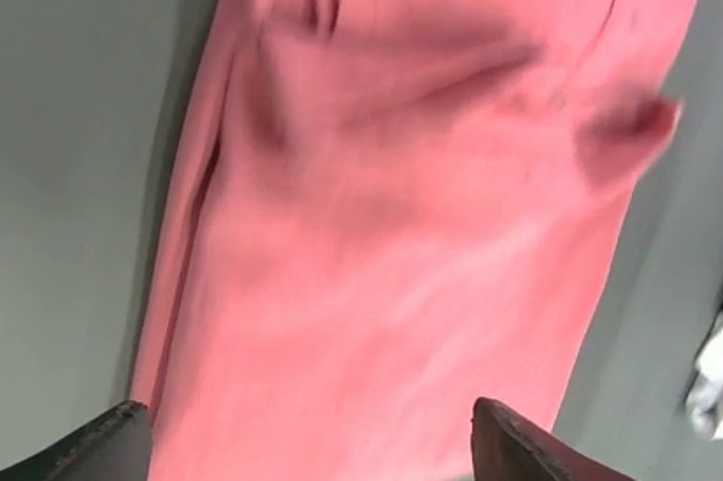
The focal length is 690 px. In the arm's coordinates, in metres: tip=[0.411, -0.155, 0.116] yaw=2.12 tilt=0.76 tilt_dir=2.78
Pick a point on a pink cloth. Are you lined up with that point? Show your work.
Pink cloth: pixel (429, 116)
Where the gripper would land if lowered vertically: (125, 282)
Error right in the picture: about 0.098 m
Error up in the picture: about 0.047 m
Picture right, in the arm's axes = (cos(yaw), sin(yaw)) = (cos(2.12), sin(2.12)) = (-0.522, 0.853)
Picture up, in the arm's axes = (-sin(yaw), cos(yaw)) = (-0.853, -0.522)
Move = error right * picture right + error up * picture up = 0.098 * (-0.522, 0.853) + 0.047 * (-0.853, -0.522) = (-0.091, 0.059) m
Goal = tip + move = (0.411, -0.155) + (-0.091, 0.059) = (0.320, -0.096) m
Length of the move = sqrt((-0.091)^2 + 0.059^2) = 0.108 m
Lined up (within 0.02 m)? 0.108 >= 0.02, so no
